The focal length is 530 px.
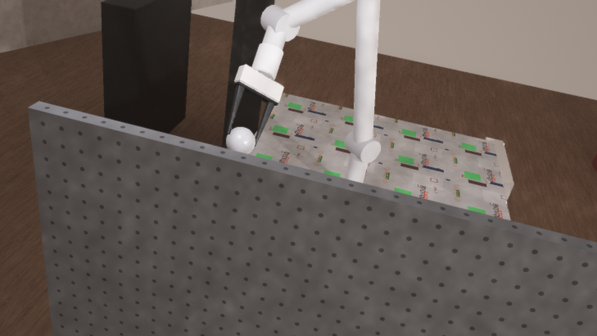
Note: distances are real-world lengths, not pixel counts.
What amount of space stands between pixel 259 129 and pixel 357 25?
33.1 cm

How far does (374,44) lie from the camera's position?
1.245 m

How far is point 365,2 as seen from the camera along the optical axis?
3.865 feet

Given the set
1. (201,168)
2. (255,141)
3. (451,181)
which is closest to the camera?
(201,168)

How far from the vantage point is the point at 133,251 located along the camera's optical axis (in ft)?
2.159

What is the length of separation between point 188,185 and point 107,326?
11.43 inches

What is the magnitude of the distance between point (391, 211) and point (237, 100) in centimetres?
71.9

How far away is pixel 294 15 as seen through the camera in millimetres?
1234

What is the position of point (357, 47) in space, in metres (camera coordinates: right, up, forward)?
(0.139, 0.284, 1.259)

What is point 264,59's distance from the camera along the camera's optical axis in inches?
48.23

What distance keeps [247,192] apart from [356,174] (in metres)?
0.912

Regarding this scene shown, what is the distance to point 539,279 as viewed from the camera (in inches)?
21.58

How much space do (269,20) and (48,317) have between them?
151.6 cm

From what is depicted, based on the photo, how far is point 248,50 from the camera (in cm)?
283.1

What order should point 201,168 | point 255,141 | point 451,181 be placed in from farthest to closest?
1. point 451,181
2. point 255,141
3. point 201,168

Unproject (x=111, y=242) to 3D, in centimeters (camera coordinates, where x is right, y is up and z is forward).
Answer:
(-23.4, -9.4, 66.0)

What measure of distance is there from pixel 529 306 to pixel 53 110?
1.839ft

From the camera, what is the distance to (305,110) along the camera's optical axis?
6.543ft

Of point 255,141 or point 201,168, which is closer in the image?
point 201,168

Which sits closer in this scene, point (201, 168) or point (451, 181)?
point (201, 168)

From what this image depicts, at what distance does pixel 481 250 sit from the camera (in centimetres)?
54.7

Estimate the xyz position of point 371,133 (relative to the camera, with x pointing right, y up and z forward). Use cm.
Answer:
(19.1, 9.2, 140.2)
